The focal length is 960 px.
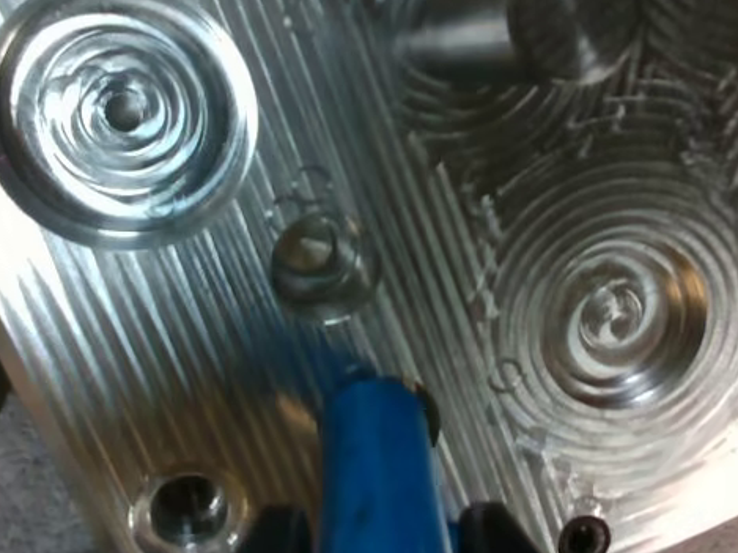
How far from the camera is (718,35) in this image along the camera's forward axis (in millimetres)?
162

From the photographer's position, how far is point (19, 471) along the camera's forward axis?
209mm

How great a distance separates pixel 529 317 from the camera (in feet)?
0.544

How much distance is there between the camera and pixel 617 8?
0.367 feet

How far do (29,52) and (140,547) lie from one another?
0.265 ft

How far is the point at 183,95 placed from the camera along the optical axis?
14.8 centimetres

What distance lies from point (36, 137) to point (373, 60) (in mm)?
53

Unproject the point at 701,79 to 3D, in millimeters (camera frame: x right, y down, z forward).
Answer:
(55, -33, 163)

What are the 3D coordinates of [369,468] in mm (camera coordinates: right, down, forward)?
(0, 24, 120)

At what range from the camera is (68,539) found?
21.5 cm

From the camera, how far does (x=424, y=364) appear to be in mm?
163

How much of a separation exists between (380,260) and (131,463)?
0.172 ft

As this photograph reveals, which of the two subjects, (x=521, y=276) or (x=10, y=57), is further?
(x=521, y=276)

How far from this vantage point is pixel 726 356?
177mm

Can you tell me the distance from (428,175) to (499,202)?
0.013 m

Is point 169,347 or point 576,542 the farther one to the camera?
point 576,542

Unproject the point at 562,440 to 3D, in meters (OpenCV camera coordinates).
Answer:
(0.035, 0.029, 0.172)

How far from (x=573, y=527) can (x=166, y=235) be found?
91 millimetres

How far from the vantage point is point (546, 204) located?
16.2cm
